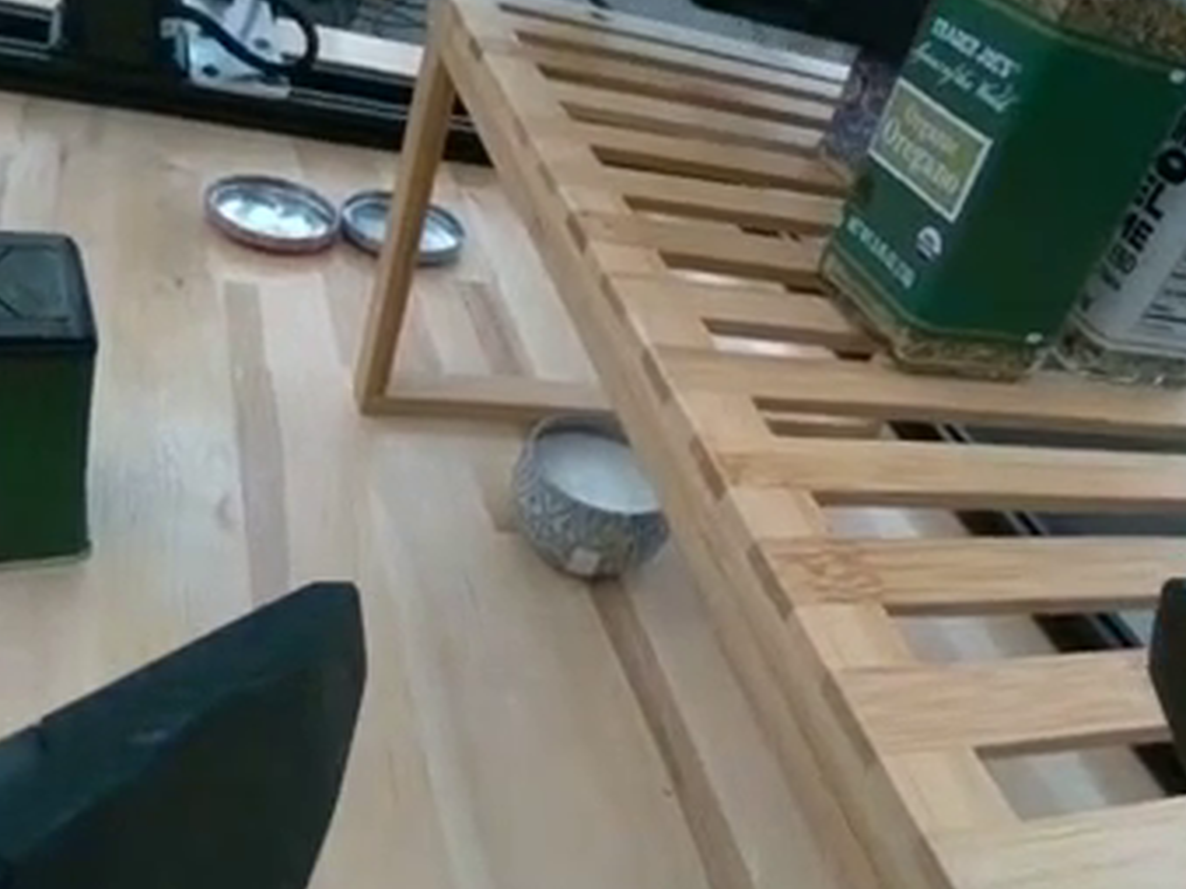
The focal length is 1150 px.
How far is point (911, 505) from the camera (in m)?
0.205
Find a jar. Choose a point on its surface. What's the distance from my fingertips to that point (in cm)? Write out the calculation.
Where the fingertips would meet: at (767, 649), depth ≈ 10.9 cm
Jar: at (1065, 40), depth ≈ 20.4 cm
Forward = object depth − fingertip depth = 20.4 − 10.9 = 9.5 cm
Right of the fingertips ≈ 6.3 cm
Down from the fingertips ≈ -9.3 cm
Total distance = √(forward² + right² + down²) = √(9.5² + 6.3² + (-9.3)²) = 14.7 cm
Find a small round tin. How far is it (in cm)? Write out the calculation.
Position in the image: (274, 211)
Opposite edges: (208, 215), (337, 215)
Apparent span = 337 − 208 = 129 px
True span ≈ 6.1 cm
Depth = focal length × true span ÷ apparent span = 1150 × 6.1 ÷ 129 = 54.4 cm
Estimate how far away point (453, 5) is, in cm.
35.3
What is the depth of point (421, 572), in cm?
39.3
